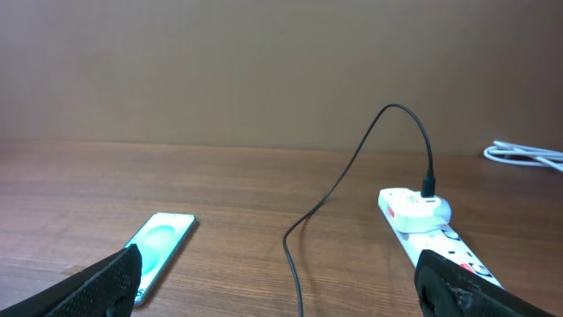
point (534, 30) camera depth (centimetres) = 48.7
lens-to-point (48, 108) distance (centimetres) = 71.0
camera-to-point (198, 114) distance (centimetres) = 65.4
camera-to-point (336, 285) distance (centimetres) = 30.9
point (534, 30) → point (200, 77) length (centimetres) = 62.5
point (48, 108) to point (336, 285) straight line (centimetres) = 80.0
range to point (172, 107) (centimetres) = 65.7
